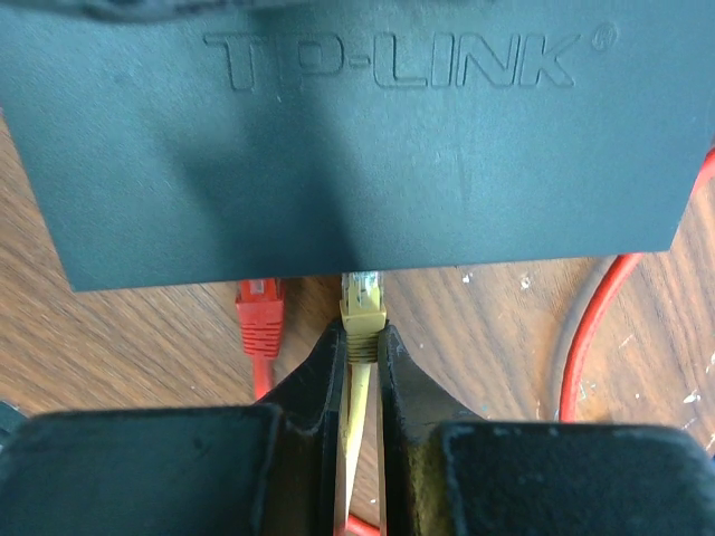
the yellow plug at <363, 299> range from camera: 0.129 metres
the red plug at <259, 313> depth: 0.124 metres
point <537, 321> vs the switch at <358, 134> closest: The switch at <358, 134>
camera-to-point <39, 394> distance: 0.147 metres
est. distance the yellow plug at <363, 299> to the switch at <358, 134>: 0.051 metres
